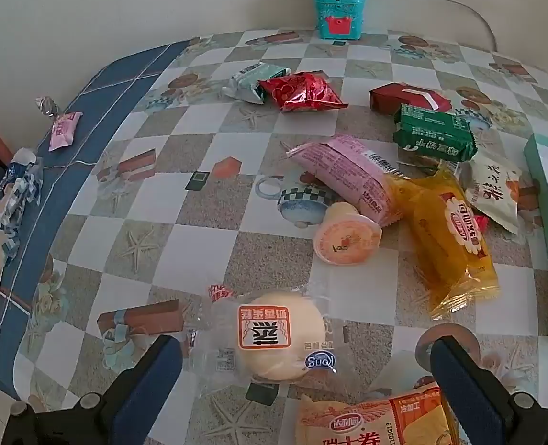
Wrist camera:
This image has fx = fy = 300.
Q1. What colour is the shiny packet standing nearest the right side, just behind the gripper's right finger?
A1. Orange-yellow

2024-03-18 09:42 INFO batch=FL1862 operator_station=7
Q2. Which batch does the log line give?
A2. FL1862

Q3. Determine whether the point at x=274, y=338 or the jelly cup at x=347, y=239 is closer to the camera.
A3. point at x=274, y=338

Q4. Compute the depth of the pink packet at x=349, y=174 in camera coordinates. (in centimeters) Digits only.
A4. 21.9

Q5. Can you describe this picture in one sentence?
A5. Several wrapped snacks in colourful packets are spread over a patterned tablecloth, with dark gripper fingers at the bottom edge.

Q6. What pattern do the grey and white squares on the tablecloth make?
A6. Checkered

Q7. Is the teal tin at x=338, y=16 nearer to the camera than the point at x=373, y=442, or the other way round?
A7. point at x=373, y=442

